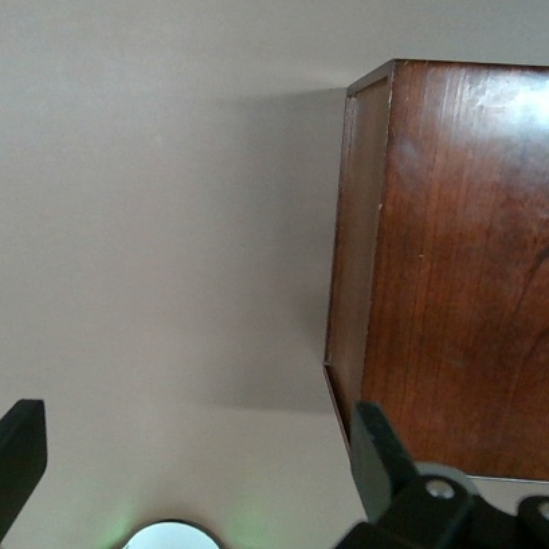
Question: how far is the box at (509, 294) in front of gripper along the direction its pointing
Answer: It's 25.3 cm.

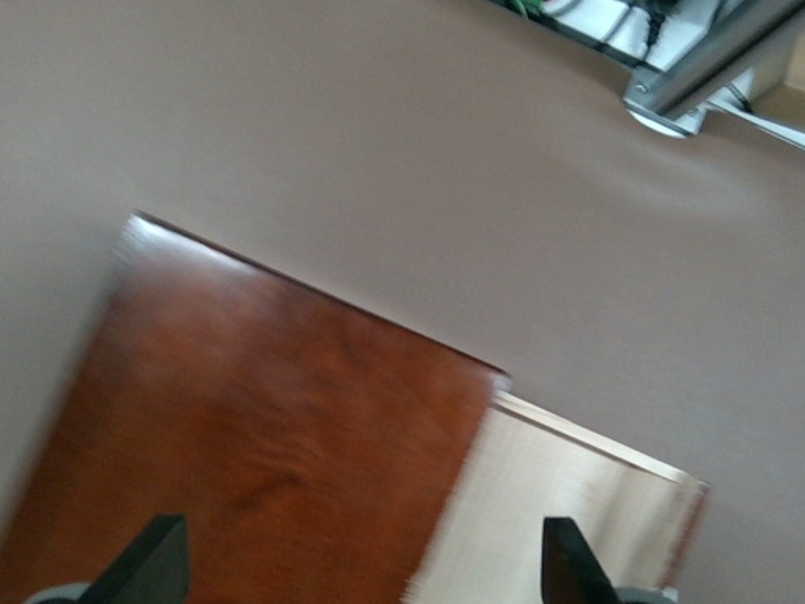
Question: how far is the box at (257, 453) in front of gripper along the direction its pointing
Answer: It's 21.2 cm.

